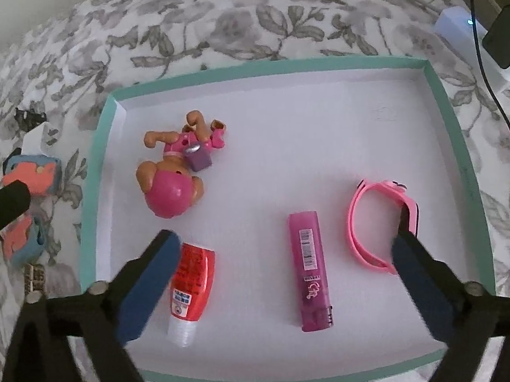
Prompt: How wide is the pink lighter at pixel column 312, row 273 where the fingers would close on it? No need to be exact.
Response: Around 2 cm across.

